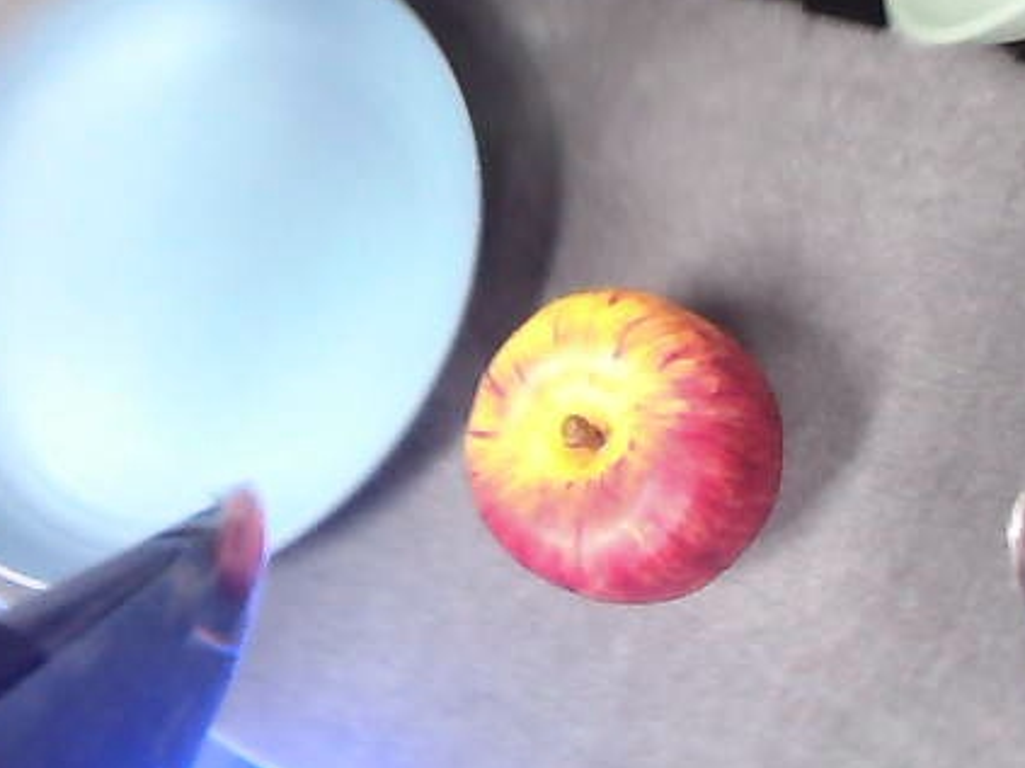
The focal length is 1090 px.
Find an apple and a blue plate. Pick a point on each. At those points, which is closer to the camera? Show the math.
Apple: pixel (621, 446), depth ≈ 22.6 cm
Blue plate: pixel (168, 245), depth ≈ 34.2 cm
Comparison: 22.6 < 34.2
Closer: apple
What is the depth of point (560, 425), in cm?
23.1
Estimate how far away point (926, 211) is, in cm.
28.7
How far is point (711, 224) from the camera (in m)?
0.301
